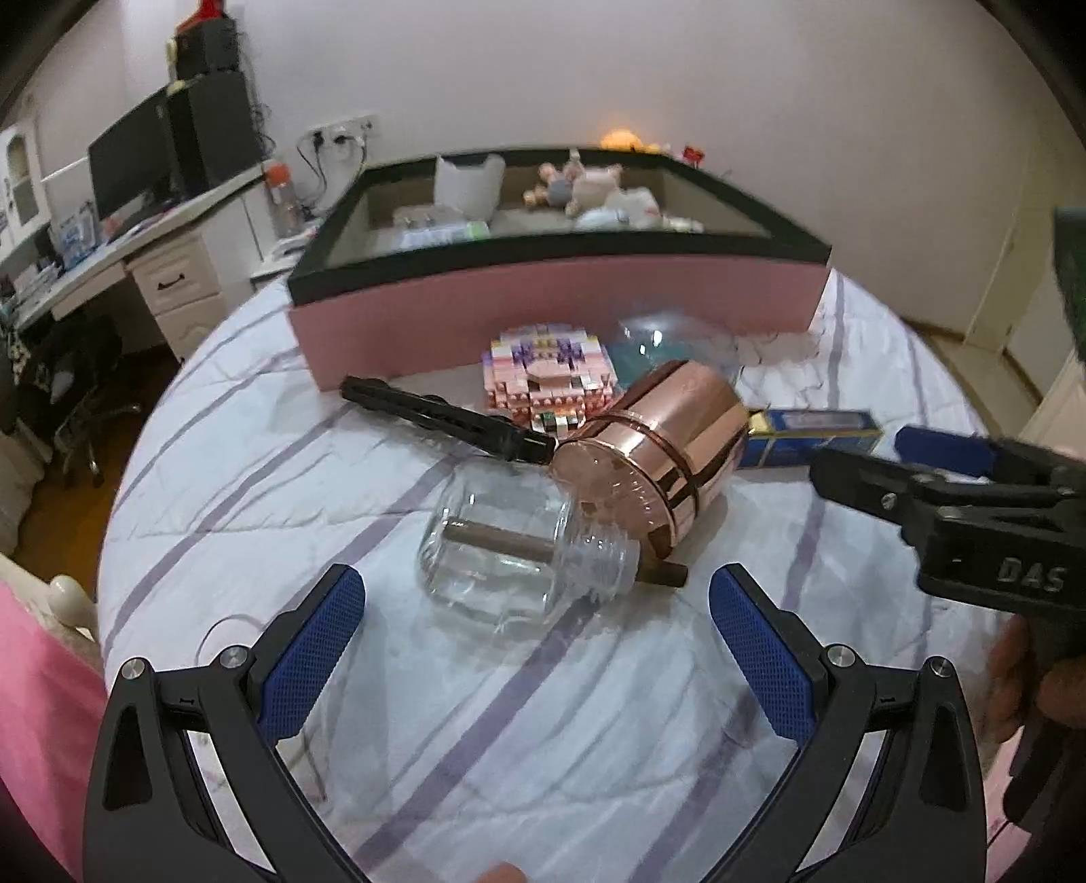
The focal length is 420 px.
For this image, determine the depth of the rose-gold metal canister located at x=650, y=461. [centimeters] 10.1 cm
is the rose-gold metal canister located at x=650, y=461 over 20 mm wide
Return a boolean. True
